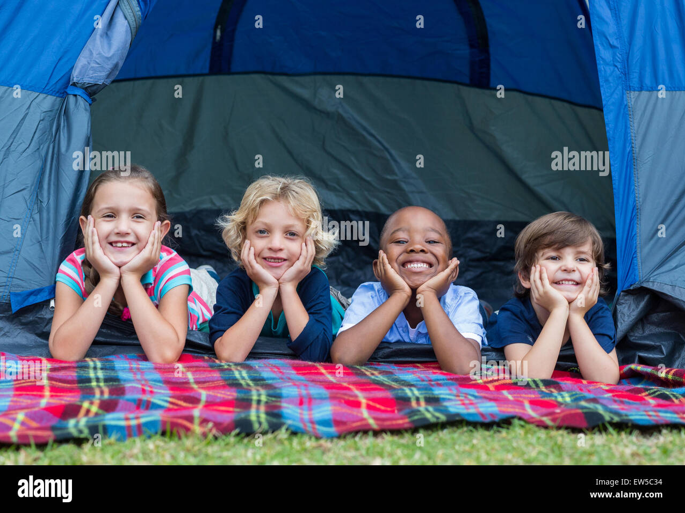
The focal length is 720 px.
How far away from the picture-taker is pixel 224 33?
417 centimetres

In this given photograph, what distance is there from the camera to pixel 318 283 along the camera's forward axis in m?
2.69

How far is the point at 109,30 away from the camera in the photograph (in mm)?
2778

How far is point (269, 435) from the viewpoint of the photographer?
5.52ft

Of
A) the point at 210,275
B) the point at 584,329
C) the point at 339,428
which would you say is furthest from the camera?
the point at 210,275

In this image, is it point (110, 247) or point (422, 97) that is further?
point (422, 97)

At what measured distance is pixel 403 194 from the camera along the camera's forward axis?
422 cm

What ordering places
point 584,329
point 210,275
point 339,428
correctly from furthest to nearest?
point 210,275 > point 584,329 > point 339,428

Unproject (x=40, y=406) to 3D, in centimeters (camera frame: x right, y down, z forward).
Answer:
(-74, 37, 177)

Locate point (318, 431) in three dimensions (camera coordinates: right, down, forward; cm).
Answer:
(-6, 41, 170)

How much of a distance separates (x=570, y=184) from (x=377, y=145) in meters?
1.12

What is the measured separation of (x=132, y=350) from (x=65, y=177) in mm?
700

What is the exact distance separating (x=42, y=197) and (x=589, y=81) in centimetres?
284

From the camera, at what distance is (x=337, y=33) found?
4160 mm

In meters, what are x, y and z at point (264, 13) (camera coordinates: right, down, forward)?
(-0.45, -1.39, 4.11)

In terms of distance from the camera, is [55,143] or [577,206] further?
[577,206]

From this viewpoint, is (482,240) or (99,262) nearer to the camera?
(99,262)

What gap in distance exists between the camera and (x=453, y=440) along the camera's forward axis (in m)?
1.70

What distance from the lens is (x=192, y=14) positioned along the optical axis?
4.08 m

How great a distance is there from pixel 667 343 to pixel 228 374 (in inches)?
61.0

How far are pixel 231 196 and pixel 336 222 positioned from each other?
25.0 inches

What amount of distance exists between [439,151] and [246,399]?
2631mm
